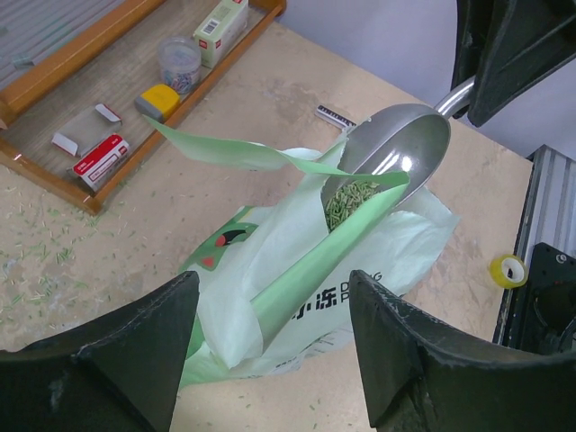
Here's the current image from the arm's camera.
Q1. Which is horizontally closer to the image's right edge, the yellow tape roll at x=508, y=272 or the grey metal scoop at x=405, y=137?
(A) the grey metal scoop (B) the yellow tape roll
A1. (B)

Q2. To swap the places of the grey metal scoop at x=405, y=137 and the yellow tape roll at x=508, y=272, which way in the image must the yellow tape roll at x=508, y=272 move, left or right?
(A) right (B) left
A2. (B)

